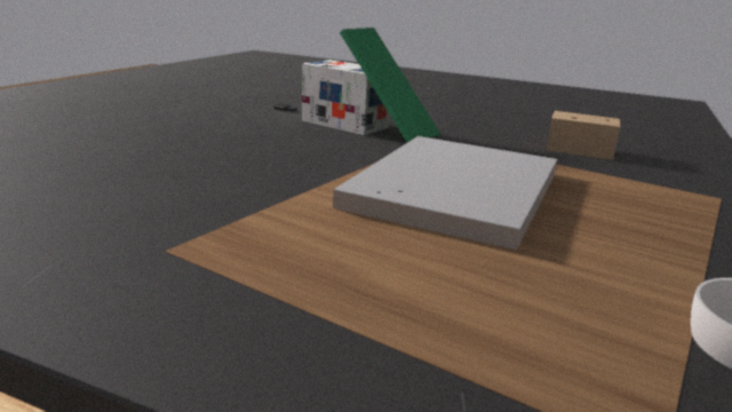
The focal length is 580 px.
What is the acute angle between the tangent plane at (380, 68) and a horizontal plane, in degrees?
47
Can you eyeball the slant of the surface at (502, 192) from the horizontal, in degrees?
0
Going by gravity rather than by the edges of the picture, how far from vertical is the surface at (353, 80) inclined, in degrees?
0
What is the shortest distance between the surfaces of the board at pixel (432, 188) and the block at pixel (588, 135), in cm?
9.8
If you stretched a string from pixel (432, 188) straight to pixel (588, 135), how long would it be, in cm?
28.1
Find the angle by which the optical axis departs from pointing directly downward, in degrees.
68
